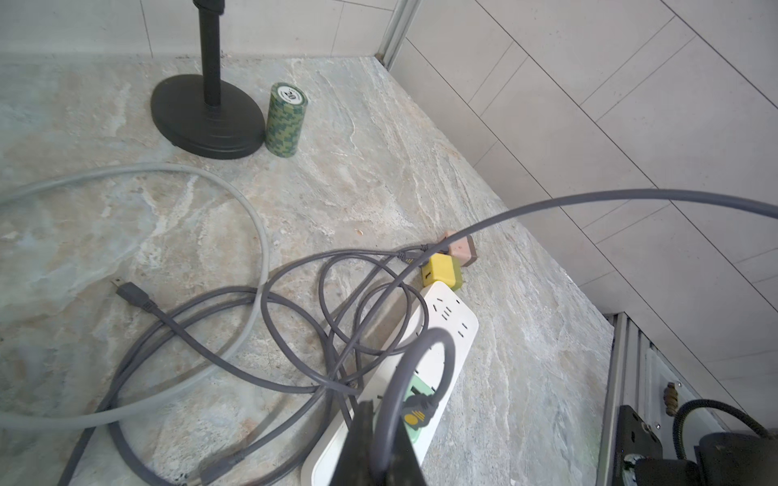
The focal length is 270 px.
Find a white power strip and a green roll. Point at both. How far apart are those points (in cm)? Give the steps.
White power strip: pixel (452, 316), depth ~ 29.8 cm
Green roll: pixel (287, 98), depth ~ 29.1 cm
Difference in the image plane ~ 28.4 cm
Depth difference = 29.8 - 29.1 = 0.7 cm
Distance = sqrt(difference in the image plane**2 + depth difference**2) = sqrt(28.4**2 + 0.7**2) = 28.4 cm
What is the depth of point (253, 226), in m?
0.277
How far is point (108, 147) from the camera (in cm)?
24.9
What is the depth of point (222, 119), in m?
0.302
